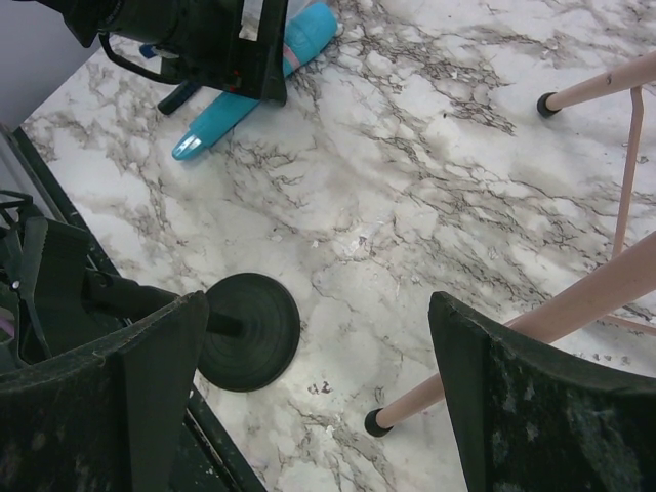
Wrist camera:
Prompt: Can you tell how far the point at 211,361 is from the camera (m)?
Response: roughly 0.370 m

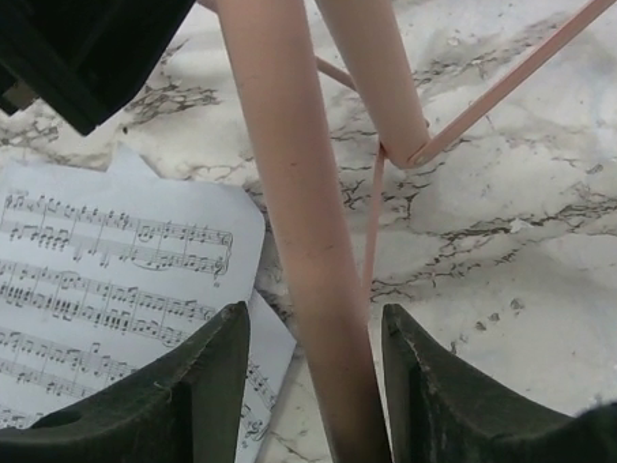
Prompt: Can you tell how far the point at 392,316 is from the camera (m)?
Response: roughly 0.129 m

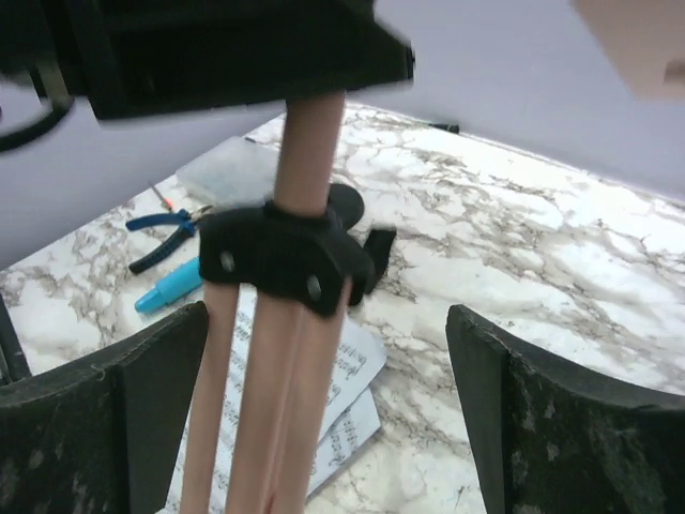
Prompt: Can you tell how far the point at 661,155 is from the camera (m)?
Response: roughly 0.525 m

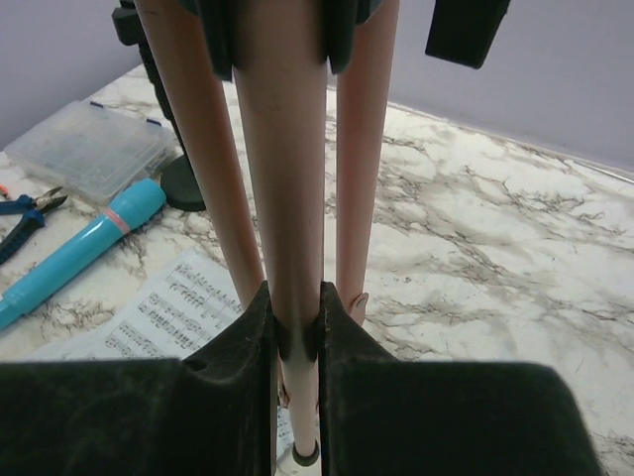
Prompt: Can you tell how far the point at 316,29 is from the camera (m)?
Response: roughly 0.063 m

